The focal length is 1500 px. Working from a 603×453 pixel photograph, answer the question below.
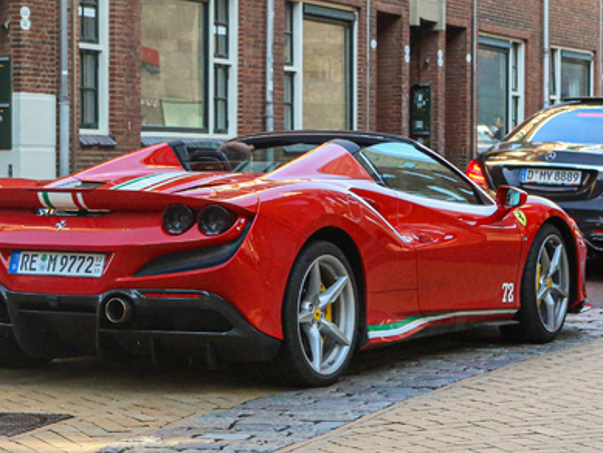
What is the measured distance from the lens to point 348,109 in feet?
78.0

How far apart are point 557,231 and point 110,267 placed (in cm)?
360

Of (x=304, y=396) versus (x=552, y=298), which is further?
(x=552, y=298)

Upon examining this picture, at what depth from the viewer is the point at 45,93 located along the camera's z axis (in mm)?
17011

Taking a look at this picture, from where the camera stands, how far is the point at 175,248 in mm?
6799

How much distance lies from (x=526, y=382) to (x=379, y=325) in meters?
0.80

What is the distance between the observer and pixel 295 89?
878 inches

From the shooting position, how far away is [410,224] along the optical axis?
8020 millimetres

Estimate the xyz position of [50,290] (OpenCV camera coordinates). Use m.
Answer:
(-1.18, 0.30, 7.01)

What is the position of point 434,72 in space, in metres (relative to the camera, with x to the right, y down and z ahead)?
(2.33, -2.70, 26.25)

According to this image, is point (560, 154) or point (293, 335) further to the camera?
point (560, 154)

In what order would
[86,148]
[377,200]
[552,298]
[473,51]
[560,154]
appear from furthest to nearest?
[473,51]
[86,148]
[560,154]
[552,298]
[377,200]

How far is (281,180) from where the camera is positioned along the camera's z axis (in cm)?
736

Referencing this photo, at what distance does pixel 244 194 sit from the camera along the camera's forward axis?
6.93 meters

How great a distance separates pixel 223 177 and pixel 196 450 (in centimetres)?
188

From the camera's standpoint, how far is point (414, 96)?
25.5 meters

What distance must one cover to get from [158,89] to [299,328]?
12.4m

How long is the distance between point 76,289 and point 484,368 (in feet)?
8.00

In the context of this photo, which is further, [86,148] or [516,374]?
[86,148]

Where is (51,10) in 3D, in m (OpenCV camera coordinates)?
(-2.85, -2.47, 17.01)

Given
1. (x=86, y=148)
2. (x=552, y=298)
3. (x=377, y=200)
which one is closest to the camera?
(x=377, y=200)

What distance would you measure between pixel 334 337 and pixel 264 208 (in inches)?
35.5

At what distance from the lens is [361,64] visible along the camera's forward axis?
78.0ft
